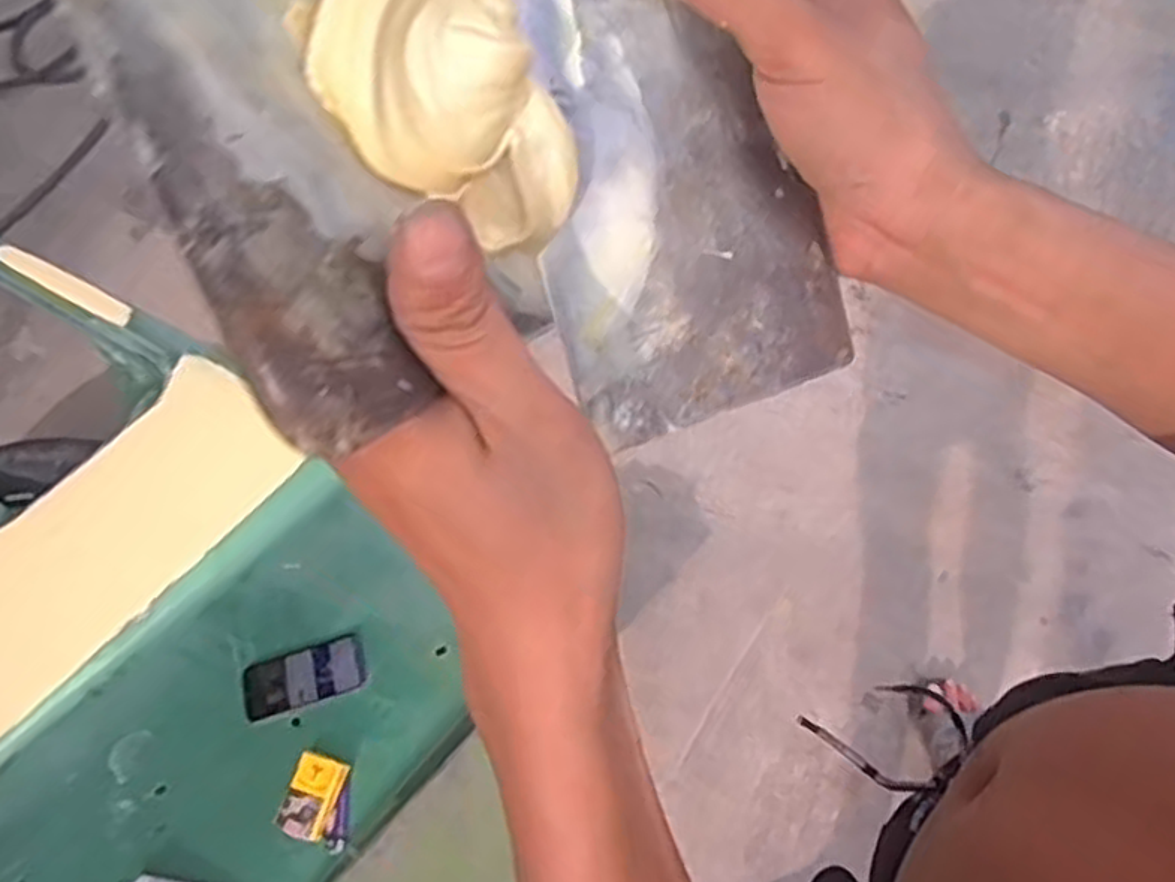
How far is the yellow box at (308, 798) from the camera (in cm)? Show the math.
Edges: (335, 759), (303, 842)
Real size: about 10.6 cm
Size in the image = sqrt((335 - 303)^2 + (842 - 759)^2) = 89 px
Focal length: about 910 px
Depth = focal length * real size / size in the image = 910 * 10.6 / 89 = 108.4 cm
